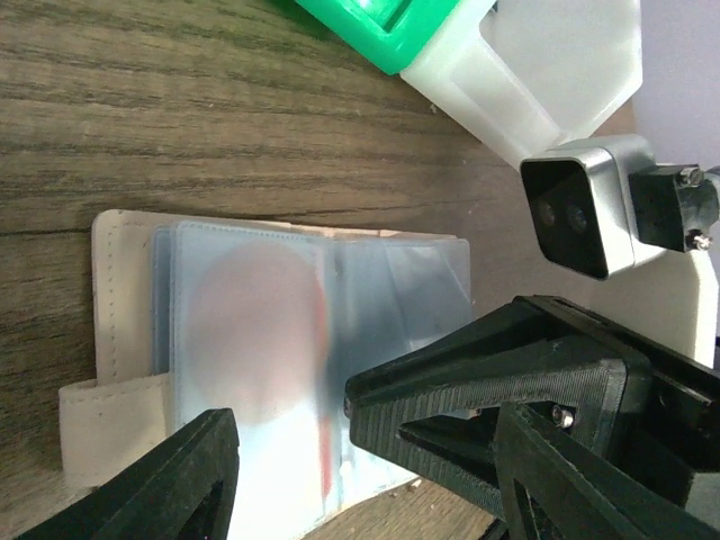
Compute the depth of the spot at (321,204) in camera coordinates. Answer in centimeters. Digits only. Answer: 16.6
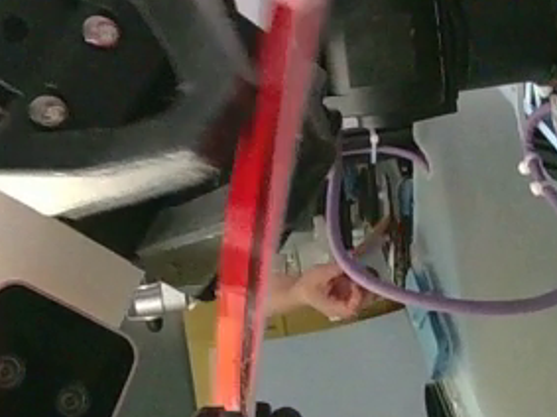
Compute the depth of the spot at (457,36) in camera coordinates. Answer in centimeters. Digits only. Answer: 41.7
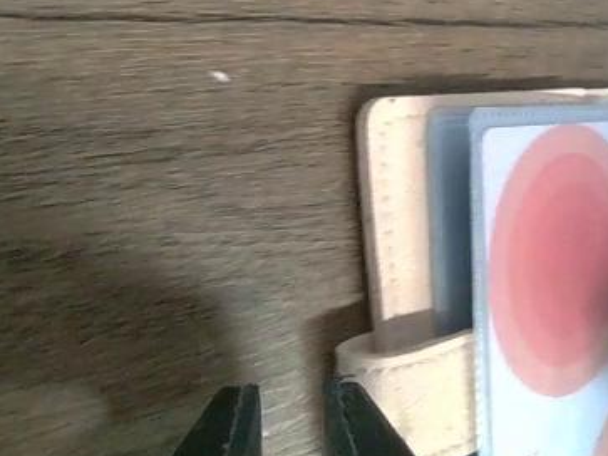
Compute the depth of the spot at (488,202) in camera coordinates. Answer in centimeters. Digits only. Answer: 11.5
